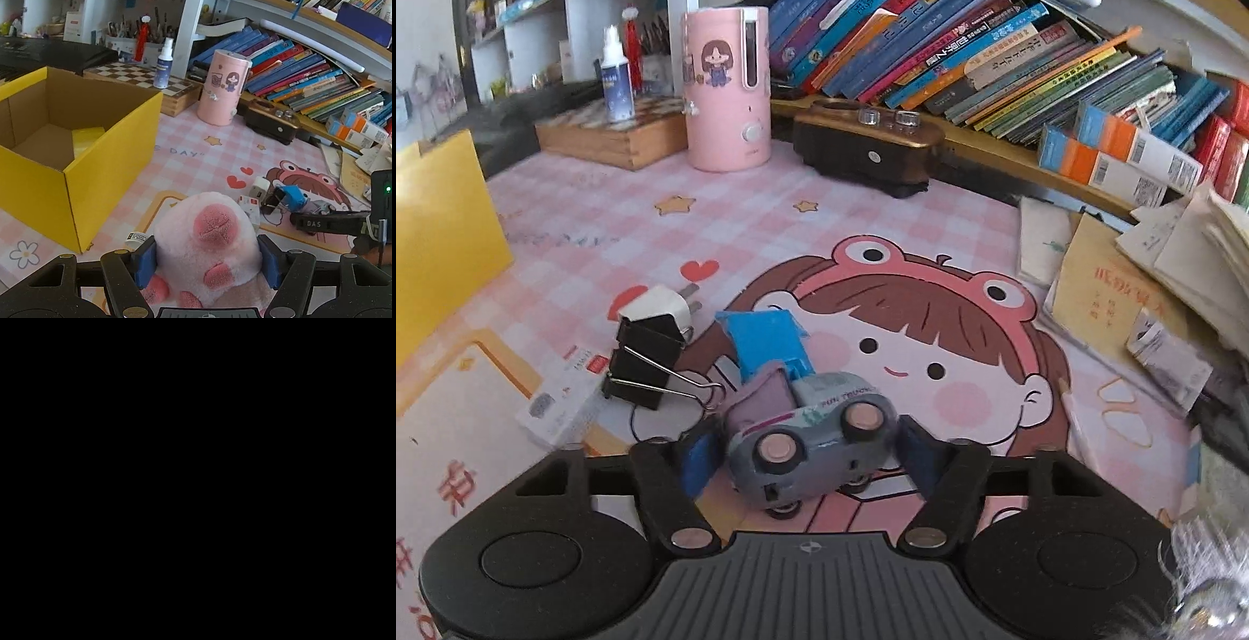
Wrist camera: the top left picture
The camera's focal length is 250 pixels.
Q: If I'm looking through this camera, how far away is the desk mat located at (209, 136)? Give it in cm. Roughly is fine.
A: ~51 cm
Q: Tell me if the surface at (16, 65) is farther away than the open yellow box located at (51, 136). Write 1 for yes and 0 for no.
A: 1
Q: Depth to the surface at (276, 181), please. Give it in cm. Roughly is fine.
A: ~43 cm
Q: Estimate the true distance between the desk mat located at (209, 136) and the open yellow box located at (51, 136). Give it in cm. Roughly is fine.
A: ~31 cm
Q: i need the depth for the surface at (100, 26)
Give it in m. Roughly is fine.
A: ~0.80 m
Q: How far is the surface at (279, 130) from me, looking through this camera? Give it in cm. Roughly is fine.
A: ~56 cm
